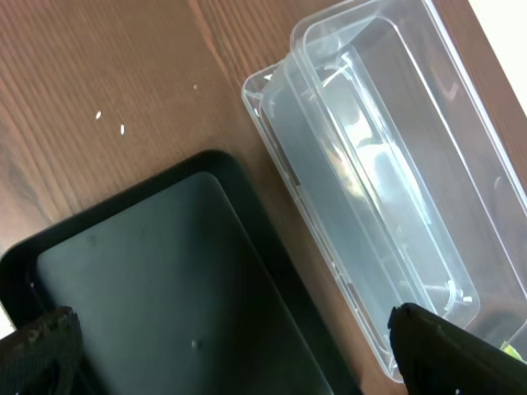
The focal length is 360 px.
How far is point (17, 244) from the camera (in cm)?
23.8
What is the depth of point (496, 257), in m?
0.322
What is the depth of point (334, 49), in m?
0.335
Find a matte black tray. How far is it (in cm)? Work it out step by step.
Pixel: (166, 263)
Edges: (79, 374), (292, 264)
Size in the image = √((292 − 79)² + (374 − 264)²) = 240 px
Actual size ≈ 18.9 cm
Depth = focal length × actual size ÷ size in the image = 360 × 18.9 ÷ 240 = 28.3 cm
